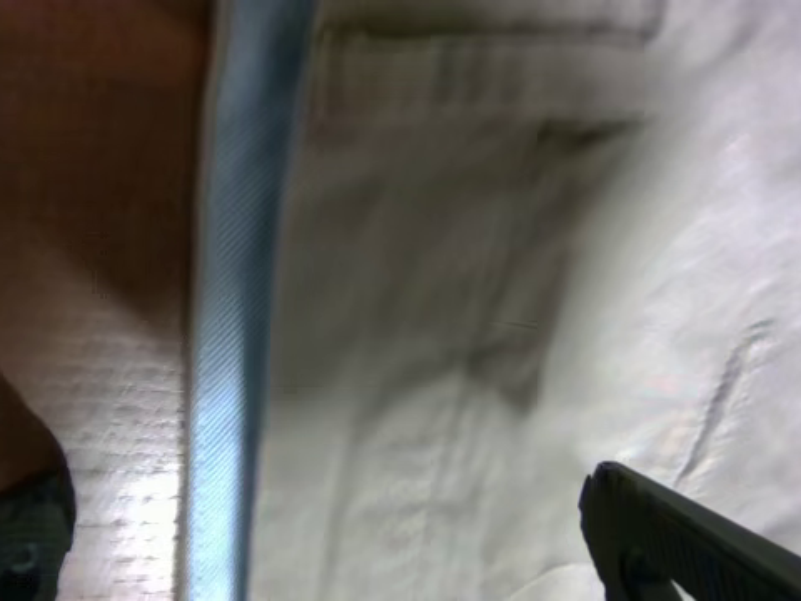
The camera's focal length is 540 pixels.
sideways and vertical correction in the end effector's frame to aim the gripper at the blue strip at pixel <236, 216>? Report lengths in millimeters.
You'd move 15 mm to the left and 43 mm up.
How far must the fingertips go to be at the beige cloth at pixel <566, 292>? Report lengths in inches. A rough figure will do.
Around 3 in, I'd say.
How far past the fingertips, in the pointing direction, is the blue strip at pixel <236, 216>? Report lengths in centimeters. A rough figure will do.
About 2 cm, forward only.
